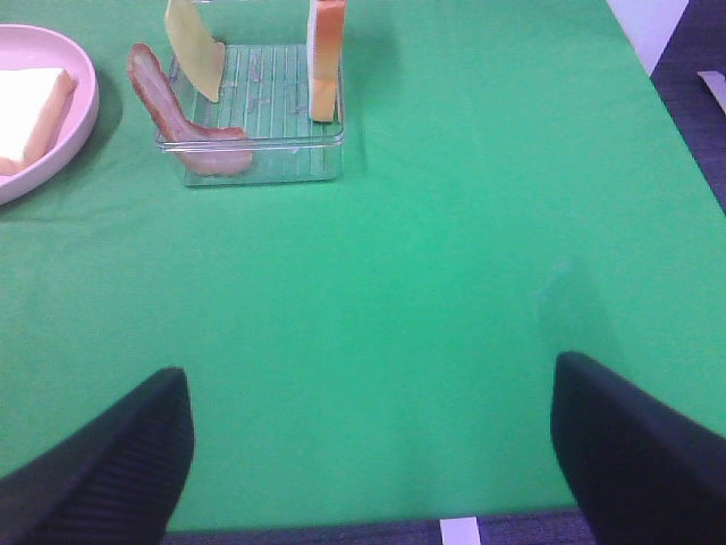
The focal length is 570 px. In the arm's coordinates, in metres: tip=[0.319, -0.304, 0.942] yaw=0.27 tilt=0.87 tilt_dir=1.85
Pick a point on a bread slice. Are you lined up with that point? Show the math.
Bread slice: at (326, 19)
Spot straight below the gripper: (357, 501)
Offset right in the picture: about -0.021 m
Offset up in the picture: about 0.295 m
Picture right, in the arm's axes = (cos(yaw), sin(yaw)) = (cos(0.27), sin(0.27)) = (0.964, 0.267)
Picture up, in the arm's axes = (-sin(yaw), cos(yaw)) = (-0.267, 0.964)
Move = offset right * picture right + offset up * picture up = -0.021 * (0.964, 0.267) + 0.295 * (-0.267, 0.964) = (-0.099, 0.279) m
Target = tip + move = (0.319, -0.304) + (-0.099, 0.279) = (0.220, -0.025) m
Distance to move = sqrt((-0.099)^2 + 0.279^2) = 0.296 m
Lined up (within 0.02 m)? 0.296 >= 0.02, so no
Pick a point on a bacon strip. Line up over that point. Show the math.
Bacon strip: at (152, 85)
Spot straight below the gripper: (357, 501)
Offset right in the picture: about -0.140 m
Offset up in the picture: about 0.258 m
Picture right, in the arm's axes = (cos(yaw), sin(yaw)) = (cos(0.27), sin(0.27)) = (0.964, 0.267)
Picture up, in the arm's axes = (-sin(yaw), cos(yaw)) = (-0.267, 0.964)
Move = offset right * picture right + offset up * picture up = -0.140 * (0.964, 0.267) + 0.258 * (-0.267, 0.964) = (-0.204, 0.211) m
Target = tip + move = (0.319, -0.304) + (-0.204, 0.211) = (0.115, -0.093) m
Distance to move = sqrt((-0.204)^2 + 0.211^2) = 0.293 m
Lined up already (within 0.02 m)? 0.293 >= 0.02, so no
